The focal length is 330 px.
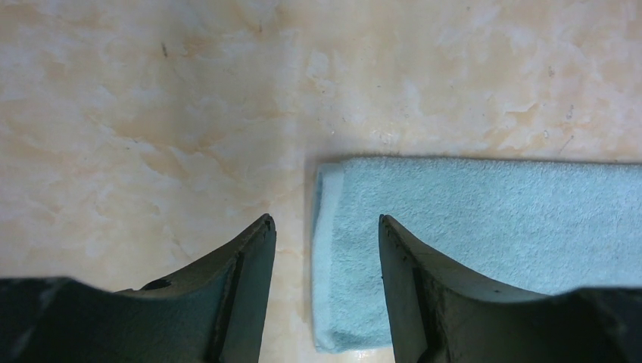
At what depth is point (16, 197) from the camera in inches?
7.43

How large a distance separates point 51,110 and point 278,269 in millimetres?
167

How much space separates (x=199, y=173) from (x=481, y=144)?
0.653ft

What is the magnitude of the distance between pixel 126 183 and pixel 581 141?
33.4 cm

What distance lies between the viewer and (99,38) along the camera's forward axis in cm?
17.9

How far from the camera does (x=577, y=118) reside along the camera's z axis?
0.253 metres

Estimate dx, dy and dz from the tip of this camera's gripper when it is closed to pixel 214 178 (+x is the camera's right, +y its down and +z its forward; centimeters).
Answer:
(-7.1, -2.2, 6.0)

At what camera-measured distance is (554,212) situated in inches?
10.37

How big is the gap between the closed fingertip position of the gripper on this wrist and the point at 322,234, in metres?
0.086

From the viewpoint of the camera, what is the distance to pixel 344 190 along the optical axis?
0.749 feet

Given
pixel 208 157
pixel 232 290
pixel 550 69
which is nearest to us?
pixel 232 290

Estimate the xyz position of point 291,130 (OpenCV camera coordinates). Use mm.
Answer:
(-22, -33, 211)

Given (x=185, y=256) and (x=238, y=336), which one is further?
(x=185, y=256)

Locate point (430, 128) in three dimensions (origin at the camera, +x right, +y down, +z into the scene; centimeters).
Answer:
(7.3, -3.7, 23.0)

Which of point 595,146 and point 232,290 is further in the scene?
point 595,146

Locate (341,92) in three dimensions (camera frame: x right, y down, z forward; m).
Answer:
(0.009, -0.058, 0.212)

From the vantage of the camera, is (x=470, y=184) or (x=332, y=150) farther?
(x=470, y=184)

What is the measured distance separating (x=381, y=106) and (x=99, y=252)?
0.672ft

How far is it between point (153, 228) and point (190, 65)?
105 mm

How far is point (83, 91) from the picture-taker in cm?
18.3

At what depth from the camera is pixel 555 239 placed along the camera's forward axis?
10.59 inches

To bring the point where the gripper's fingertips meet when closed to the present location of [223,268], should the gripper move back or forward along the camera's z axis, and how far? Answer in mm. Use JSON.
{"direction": "back", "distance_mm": 63}

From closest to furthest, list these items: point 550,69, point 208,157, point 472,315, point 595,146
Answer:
point 472,315
point 208,157
point 550,69
point 595,146

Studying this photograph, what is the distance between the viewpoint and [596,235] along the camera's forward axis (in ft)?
0.910

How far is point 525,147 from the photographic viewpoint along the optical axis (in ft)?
0.818

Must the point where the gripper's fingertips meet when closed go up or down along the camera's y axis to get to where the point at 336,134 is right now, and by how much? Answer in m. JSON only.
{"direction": "up", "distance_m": 0.050}

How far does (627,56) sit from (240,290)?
12.82 inches
